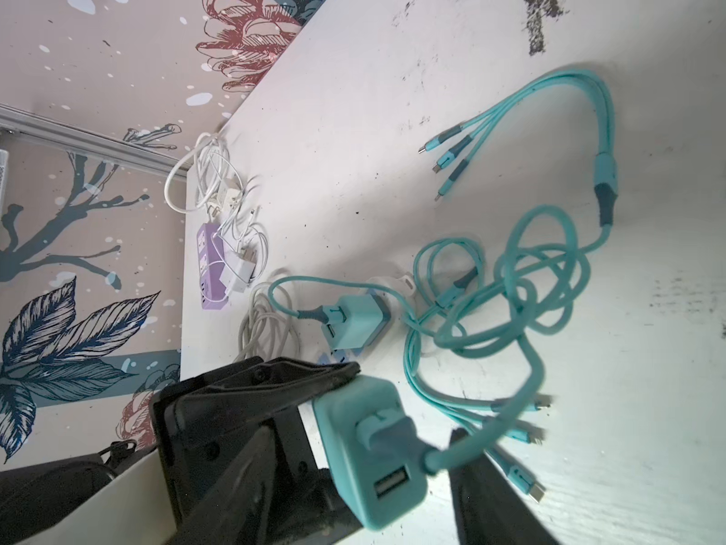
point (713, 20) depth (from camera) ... 16.2 centimetres
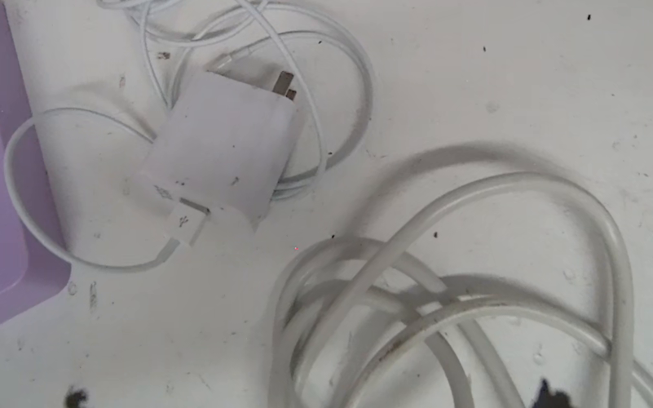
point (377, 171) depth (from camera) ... 24.1 centimetres
